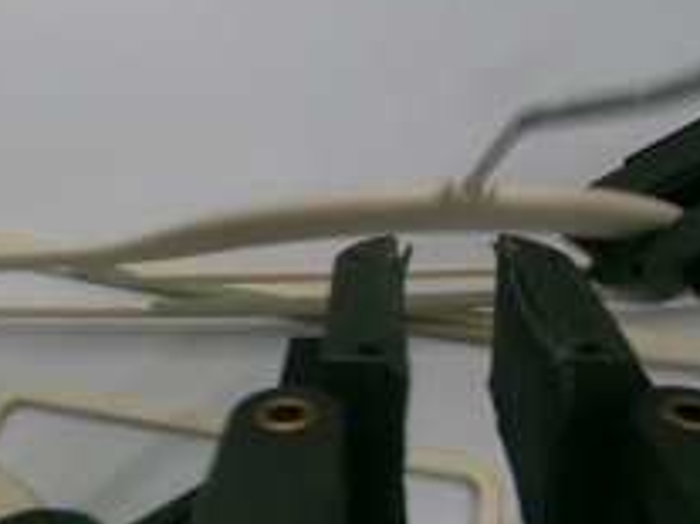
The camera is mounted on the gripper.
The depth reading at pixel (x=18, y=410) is 22.3 centimeters.
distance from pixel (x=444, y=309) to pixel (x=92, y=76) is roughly 19.8 centimeters
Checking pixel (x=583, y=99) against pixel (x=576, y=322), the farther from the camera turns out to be pixel (x=583, y=99).
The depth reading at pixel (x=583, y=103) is 34.0 centimeters.
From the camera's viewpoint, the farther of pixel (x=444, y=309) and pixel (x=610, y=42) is pixel (x=610, y=42).
